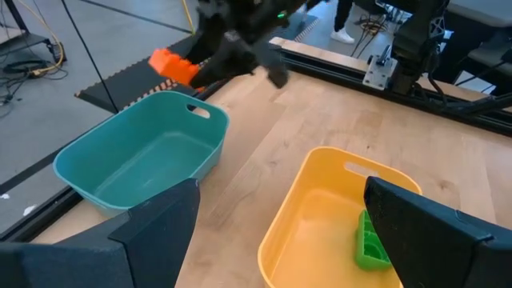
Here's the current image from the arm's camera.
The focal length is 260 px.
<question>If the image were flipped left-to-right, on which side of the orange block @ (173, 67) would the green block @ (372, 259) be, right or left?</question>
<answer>Left.</answer>
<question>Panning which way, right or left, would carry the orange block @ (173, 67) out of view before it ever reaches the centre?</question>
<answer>Right.</answer>
